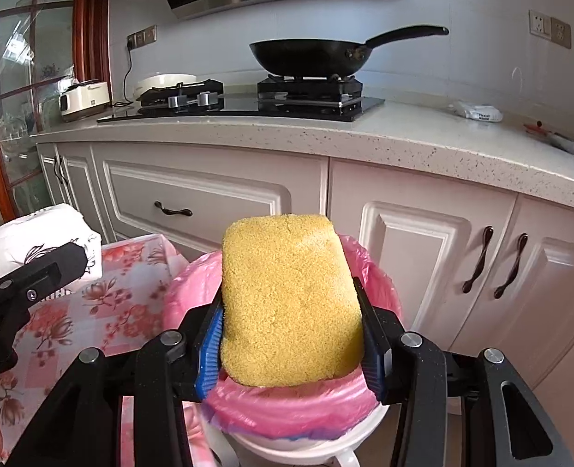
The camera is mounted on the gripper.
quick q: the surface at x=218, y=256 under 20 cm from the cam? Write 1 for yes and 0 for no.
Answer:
0
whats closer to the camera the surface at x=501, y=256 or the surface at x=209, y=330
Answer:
the surface at x=209, y=330
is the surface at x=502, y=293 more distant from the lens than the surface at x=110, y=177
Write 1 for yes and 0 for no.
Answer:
0
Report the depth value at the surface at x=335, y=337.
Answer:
9 cm
